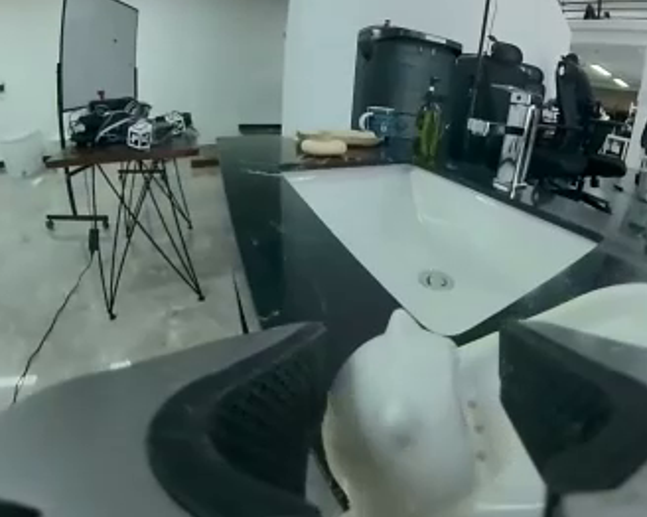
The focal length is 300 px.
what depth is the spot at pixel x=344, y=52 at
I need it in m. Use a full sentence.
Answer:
Relative to the camera, the spot at pixel x=344, y=52 sits at a depth of 1.058m.
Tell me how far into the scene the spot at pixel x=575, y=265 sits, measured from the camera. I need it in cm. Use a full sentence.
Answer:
The depth of the spot at pixel x=575, y=265 is 23.9cm.
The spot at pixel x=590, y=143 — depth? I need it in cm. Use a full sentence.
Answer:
The spot at pixel x=590, y=143 lies at roughly 134.4cm from the camera.
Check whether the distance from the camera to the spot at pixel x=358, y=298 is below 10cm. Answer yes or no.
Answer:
no
